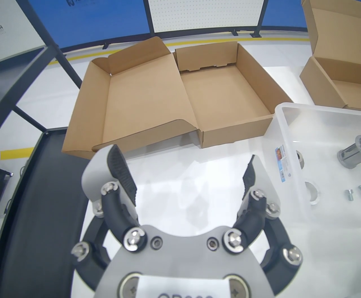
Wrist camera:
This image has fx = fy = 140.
The actual distance between the bin at x=284, y=133 and the white pegboard panel at x=206, y=12 is close to 1791 mm.
Out of point x=137, y=114 and the white pegboard panel at x=206, y=12, closest to the camera is point x=137, y=114.
The depth of the bin at x=284, y=133 is 203 mm.
The range from the camera to point x=288, y=146 is 193 mm.
Comparing point x=266, y=147 with point x=212, y=2, the object at greater depth is point x=212, y=2.
The straight-line distance between point x=288, y=146 and point x=266, y=147 is 80 mm.
